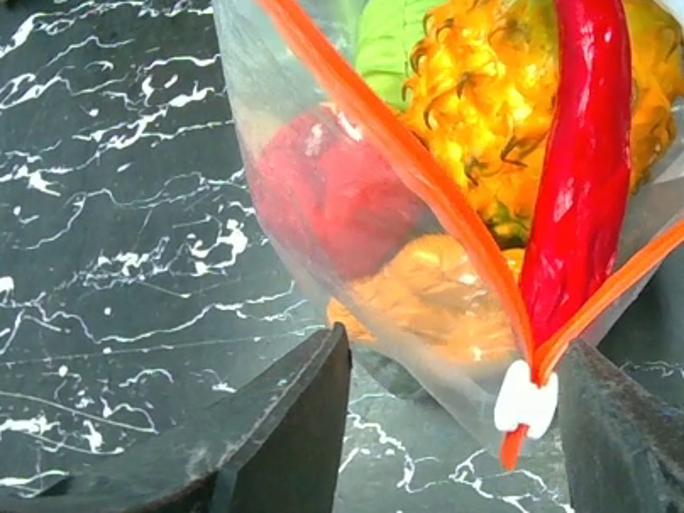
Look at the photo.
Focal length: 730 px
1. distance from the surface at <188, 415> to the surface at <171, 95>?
It comes to 22.5 cm.
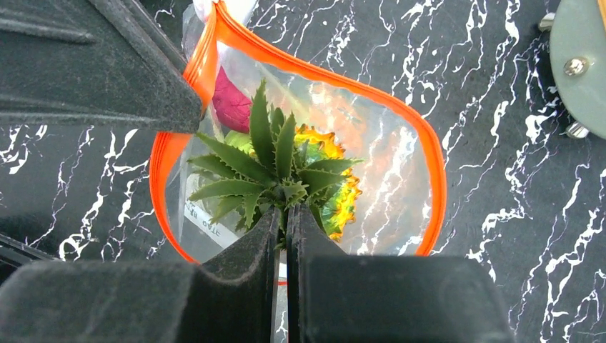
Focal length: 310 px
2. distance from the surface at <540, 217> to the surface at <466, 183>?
It comes to 11.7 cm.
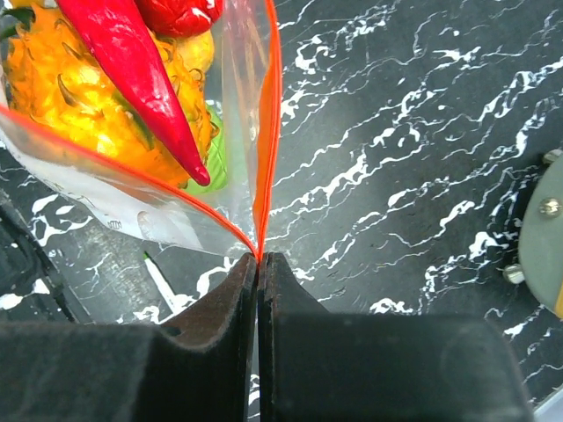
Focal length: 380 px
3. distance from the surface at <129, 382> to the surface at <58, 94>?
It comes to 16.6 cm.
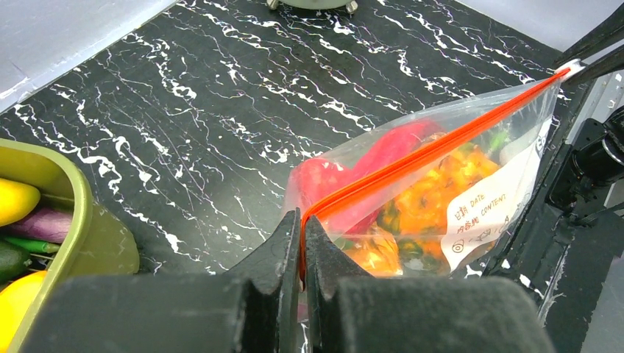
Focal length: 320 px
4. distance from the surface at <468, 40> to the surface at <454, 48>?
It comes to 4.0 cm.
